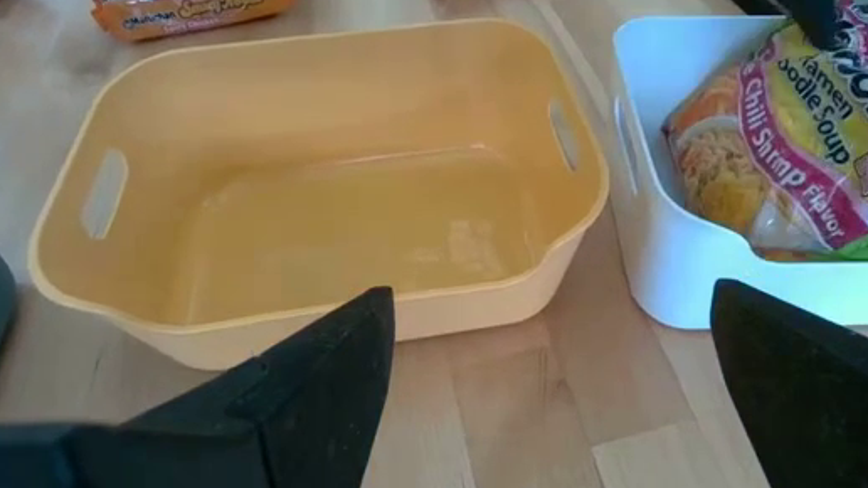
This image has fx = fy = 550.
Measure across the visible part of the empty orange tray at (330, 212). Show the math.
Real span ~ 20.4 cm
Opposite edges: (35, 225), (606, 167)
Span in the image = sqrt((606 - 35)**2 + (225 - 167)**2) = 574 px
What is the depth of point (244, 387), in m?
0.068
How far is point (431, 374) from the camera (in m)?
0.240
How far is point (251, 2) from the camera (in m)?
0.415
